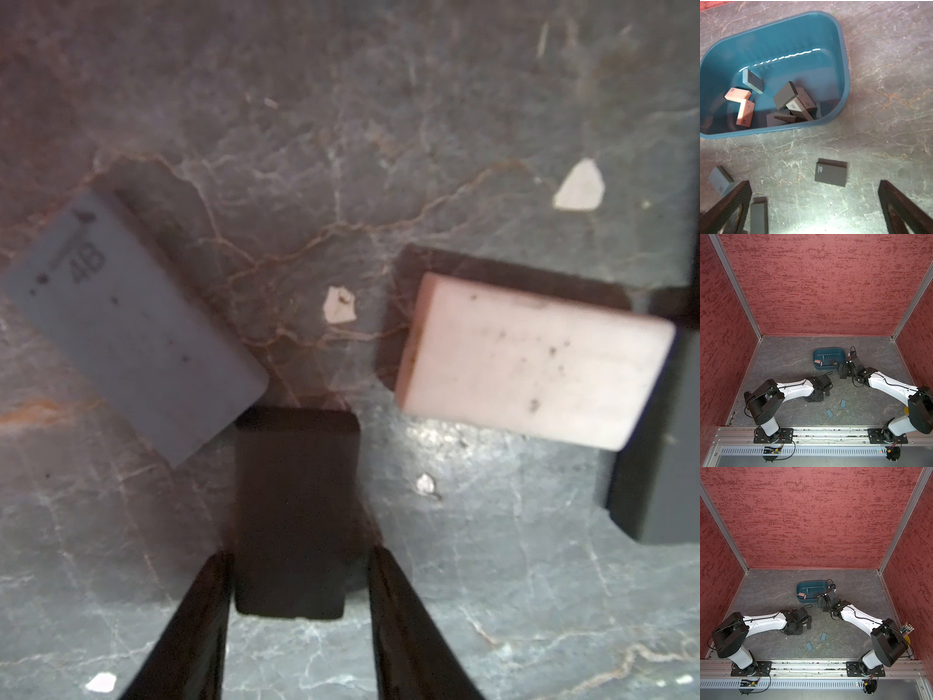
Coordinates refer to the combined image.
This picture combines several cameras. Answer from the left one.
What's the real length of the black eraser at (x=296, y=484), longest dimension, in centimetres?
Approximately 4.5 centimetres
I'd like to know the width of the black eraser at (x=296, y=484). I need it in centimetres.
Approximately 2.4 centimetres
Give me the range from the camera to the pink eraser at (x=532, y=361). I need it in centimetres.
Approximately 7.1 centimetres
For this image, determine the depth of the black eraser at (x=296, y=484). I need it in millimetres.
Approximately 79 millimetres
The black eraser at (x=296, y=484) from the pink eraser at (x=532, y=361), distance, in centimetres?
Approximately 4.9 centimetres
